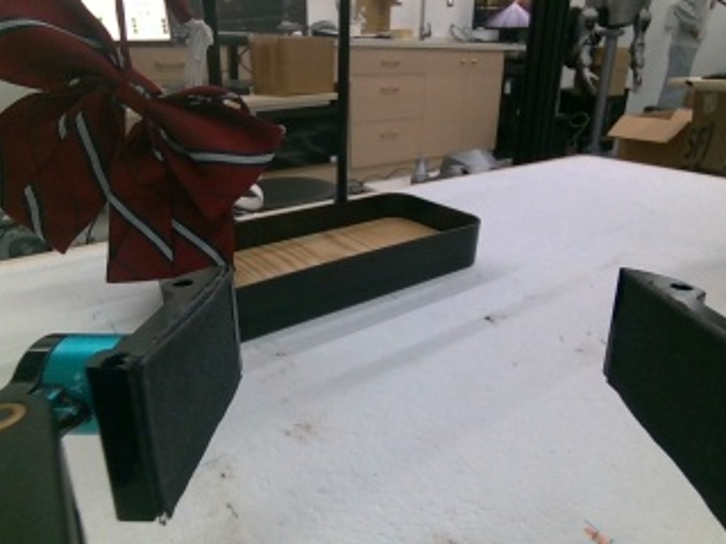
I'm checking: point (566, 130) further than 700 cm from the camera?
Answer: no
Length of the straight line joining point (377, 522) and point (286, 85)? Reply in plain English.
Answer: The actual distance between point (377, 522) and point (286, 85) is close to 162.1 cm.
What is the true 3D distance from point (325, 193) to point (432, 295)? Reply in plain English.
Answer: The Euclidean distance from point (325, 193) to point (432, 295) measures 105.3 cm.
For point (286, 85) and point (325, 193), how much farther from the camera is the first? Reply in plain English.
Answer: Point (286, 85) is more remote from the camera than point (325, 193) by 28.1 cm.
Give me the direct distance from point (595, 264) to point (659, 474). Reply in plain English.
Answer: The segment joining point (595, 264) and point (659, 474) has a length of 20.0 cm.
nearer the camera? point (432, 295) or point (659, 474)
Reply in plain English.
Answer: Of the two, point (432, 295) and point (659, 474), the one nearest the camera is point (659, 474).
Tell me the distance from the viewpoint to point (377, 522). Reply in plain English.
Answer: From the viewpoint of this photo, point (377, 522) is 15.3 cm away.
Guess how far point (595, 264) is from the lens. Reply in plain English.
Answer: Point (595, 264) appears at a camera distance of 34.4 cm.
